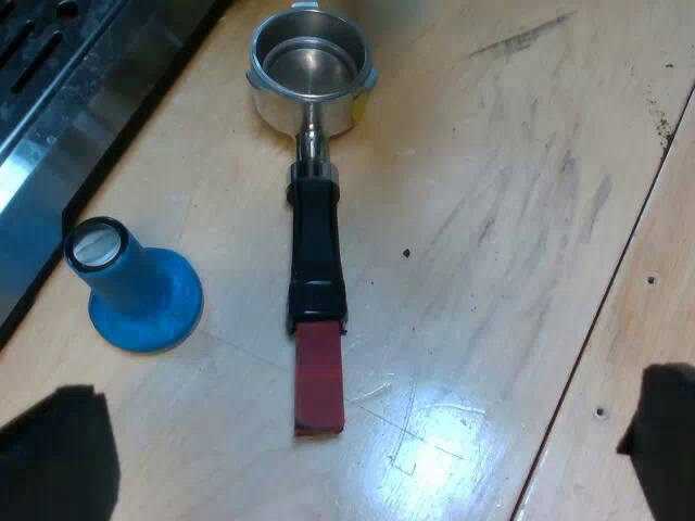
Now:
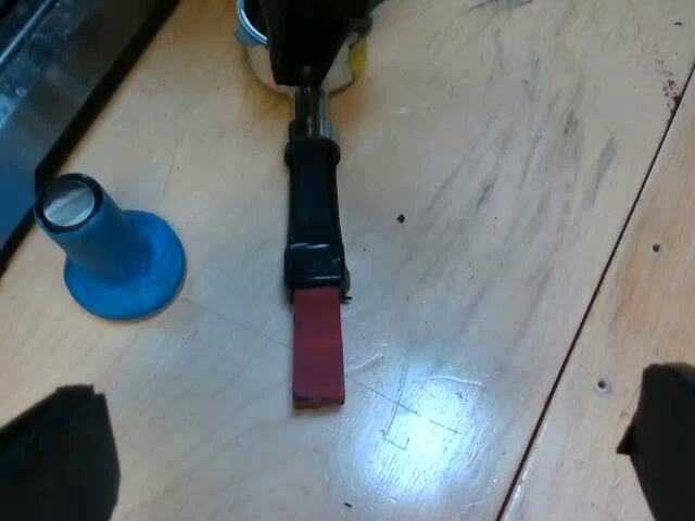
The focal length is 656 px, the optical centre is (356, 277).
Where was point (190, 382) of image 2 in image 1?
[207, 411]
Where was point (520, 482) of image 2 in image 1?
[523, 507]
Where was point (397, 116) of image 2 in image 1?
[402, 156]
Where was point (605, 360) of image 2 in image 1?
[603, 389]
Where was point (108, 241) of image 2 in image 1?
[131, 279]
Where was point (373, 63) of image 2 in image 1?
[379, 106]
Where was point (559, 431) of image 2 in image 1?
[560, 457]
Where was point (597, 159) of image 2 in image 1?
[593, 195]
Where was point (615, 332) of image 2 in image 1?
[612, 361]
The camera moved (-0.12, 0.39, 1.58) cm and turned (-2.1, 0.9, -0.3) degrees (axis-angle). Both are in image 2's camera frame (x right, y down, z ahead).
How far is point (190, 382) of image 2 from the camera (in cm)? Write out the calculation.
In image 1: (207, 411)
Lens distortion: small
Without the rotation = (207, 411) rotated by (2.1, -0.9, 0.3) degrees = (197, 386)
Parallax in x = 197 - 190 = 7 px, too small to triangulate
Depth by eye: about 28.5 cm
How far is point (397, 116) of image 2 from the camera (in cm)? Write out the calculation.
In image 1: (402, 156)
Lens distortion: small
Without the rotation = (402, 156) rotated by (2.1, -0.9, 0.3) degrees = (393, 131)
Parallax in y = 131 - 116 = 15 px
Pixels from centre = 131 - 277 = -146 px
Depth = (focal length * move down - pixels from centre * move ahead) / parallax = (656 * 0.39 - (-146) * 1.58) / 15 = (255.84 - (-230.68)) / 15 = 486.52 / 15 = 32.4 cm
